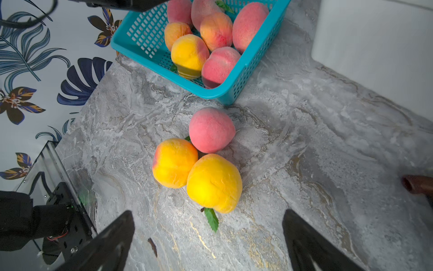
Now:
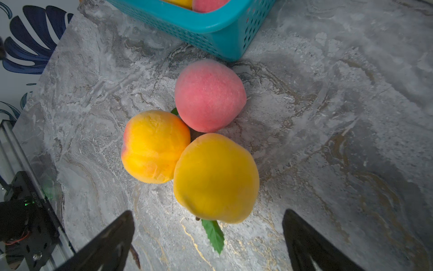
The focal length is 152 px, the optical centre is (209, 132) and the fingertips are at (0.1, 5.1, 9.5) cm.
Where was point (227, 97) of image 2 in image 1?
[222, 131]
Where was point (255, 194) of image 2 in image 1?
[238, 193]
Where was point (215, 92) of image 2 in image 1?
[214, 128]
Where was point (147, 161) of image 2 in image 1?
[170, 171]
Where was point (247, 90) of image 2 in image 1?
[237, 125]
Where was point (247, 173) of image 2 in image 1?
[233, 179]
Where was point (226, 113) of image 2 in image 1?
[221, 141]
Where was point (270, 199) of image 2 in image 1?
[252, 201]
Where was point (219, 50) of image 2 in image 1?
[218, 100]
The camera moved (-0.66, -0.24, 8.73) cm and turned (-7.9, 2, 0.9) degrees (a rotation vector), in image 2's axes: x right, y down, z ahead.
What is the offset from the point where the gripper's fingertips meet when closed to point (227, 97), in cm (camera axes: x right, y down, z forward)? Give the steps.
Same point in image 1: (222, 131)
Lens distortion: small, but non-square pixels can throw off triangulation
Depth by eye ~ 14.5 cm
Right of the camera ~ 1.7 cm
Down from the camera ~ -3.1 cm
Offset = (right, down, depth) - fingertips = (1.7, -3.1, 14.5) - (0.1, 5.1, 9.5) = (1.6, -8.2, 5.0) cm
Between the fingers? no
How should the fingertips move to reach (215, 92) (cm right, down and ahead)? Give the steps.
Same point in image 1: (214, 128)
Lens distortion: small, but non-square pixels can throw off triangulation
Depth by eye ~ 14.1 cm
Right of the camera ~ 0.5 cm
Down from the camera ~ -3.5 cm
Offset = (right, down, depth) - fingertips = (0.5, -3.5, 14.1) - (0.1, 5.1, 9.5) = (0.4, -8.6, 4.6) cm
Between the fingers? no
